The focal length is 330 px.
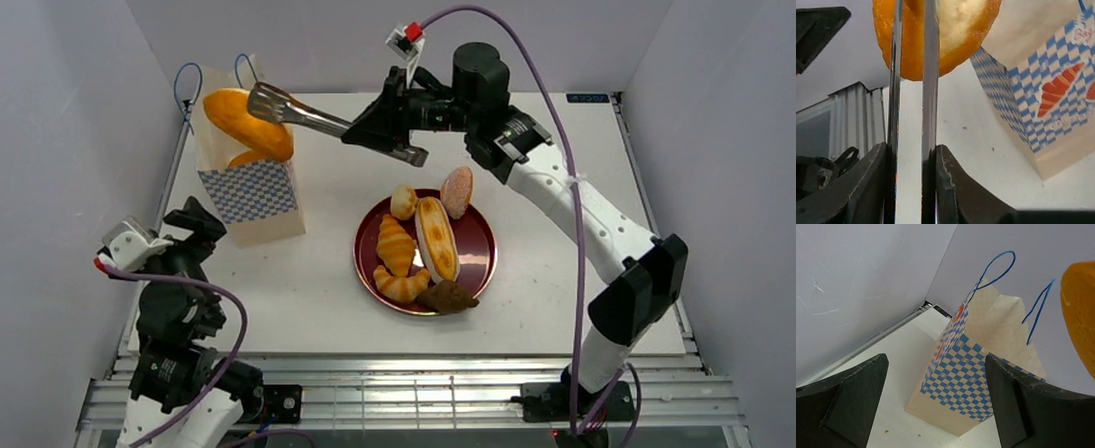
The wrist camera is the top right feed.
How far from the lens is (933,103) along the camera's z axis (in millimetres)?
145

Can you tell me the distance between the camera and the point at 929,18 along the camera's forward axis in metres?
0.143

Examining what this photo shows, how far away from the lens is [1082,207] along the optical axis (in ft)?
1.568

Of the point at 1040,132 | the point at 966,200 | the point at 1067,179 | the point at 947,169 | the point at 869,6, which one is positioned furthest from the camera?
the point at 869,6

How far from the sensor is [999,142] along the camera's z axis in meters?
0.585

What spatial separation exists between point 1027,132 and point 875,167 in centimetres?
30.4

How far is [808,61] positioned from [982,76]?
0.772 ft

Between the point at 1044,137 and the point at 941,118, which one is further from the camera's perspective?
the point at 941,118

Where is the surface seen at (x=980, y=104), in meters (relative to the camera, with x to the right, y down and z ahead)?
(0.069, -0.015, 0.646)

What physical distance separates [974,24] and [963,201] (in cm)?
10.6

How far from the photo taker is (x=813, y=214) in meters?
0.069

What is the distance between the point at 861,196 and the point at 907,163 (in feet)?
1.819

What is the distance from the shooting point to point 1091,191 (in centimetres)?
48.6

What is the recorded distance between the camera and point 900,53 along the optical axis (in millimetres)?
141

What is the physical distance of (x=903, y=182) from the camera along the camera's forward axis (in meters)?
0.612

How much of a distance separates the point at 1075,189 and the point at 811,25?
1.395 feet

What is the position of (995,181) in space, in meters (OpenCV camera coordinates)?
(0.083, 0.116, 0.547)

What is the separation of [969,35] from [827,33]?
0.733 feet

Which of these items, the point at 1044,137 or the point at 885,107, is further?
the point at 885,107

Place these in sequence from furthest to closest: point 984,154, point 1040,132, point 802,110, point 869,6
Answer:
1. point 802,110
2. point 869,6
3. point 984,154
4. point 1040,132

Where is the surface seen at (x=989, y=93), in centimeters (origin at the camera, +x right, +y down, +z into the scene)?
(6.4, -2.8, 48.9)

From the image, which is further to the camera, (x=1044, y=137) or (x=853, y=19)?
(x=853, y=19)

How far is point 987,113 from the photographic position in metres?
0.629
